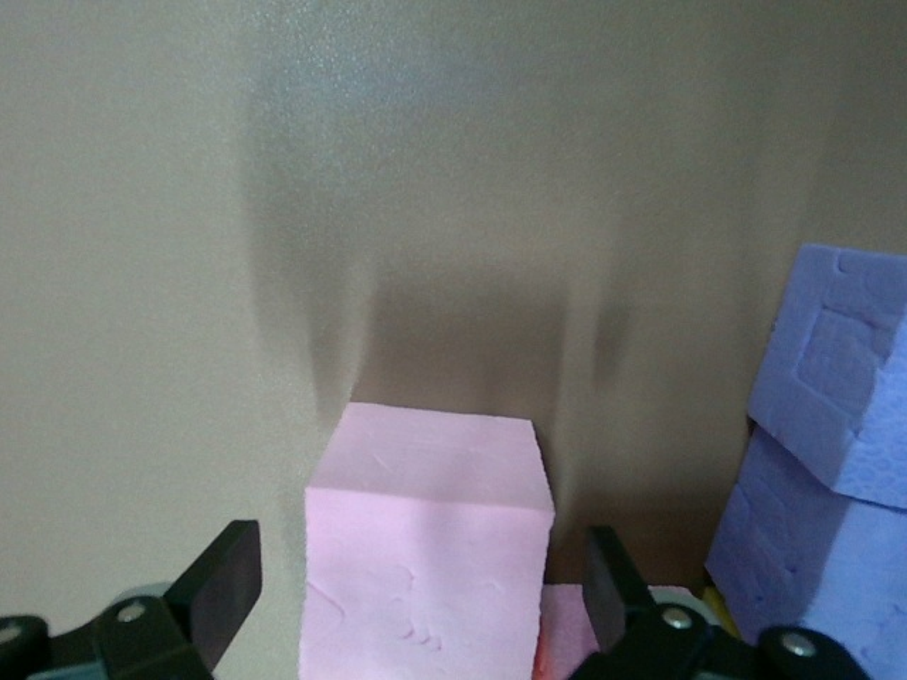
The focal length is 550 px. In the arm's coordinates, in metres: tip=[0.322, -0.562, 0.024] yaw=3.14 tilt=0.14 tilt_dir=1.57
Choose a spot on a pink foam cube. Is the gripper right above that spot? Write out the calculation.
Pink foam cube: at (427, 567)
Going straight down, the gripper lands at: (423, 553)
Error right in the picture ≈ 0.003 m
Error up in the picture ≈ 0.015 m (as if seen from straight overhead; perspective puts the point's pixel below the landing spot)
Picture right, in the arm's axes = (cos(yaw), sin(yaw)) = (cos(3.14), sin(3.14)) = (-1.000, 0.002)
Picture up, in the arm's axes = (-sin(yaw), cos(yaw)) = (-0.002, -1.000)
Move = error right × picture right + error up × picture up = 0.003 × (-1.000, 0.002) + 0.015 × (-0.002, -1.000) = (-0.003, -0.015) m
Target = tip + move = (0.322, -0.562) + (-0.003, -0.015) = (0.319, -0.577) m
Distance to move = √((-0.003)² + (-0.015)²) = 0.015 m
Lined up (within 0.02 m)? 0.015 < 0.02, so yes
